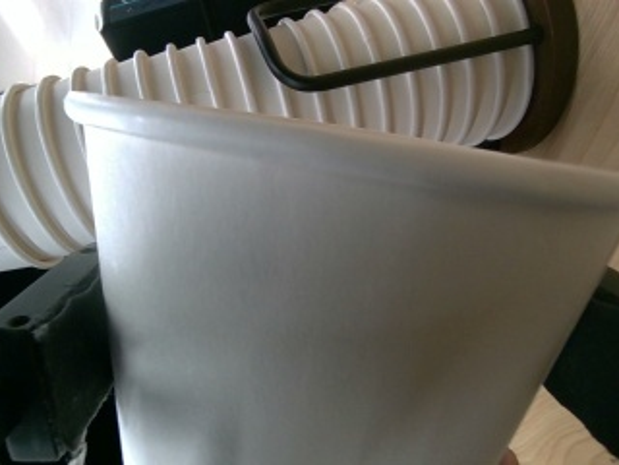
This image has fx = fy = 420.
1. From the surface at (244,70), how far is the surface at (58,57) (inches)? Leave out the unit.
174.5
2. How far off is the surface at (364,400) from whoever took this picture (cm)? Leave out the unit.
6.1
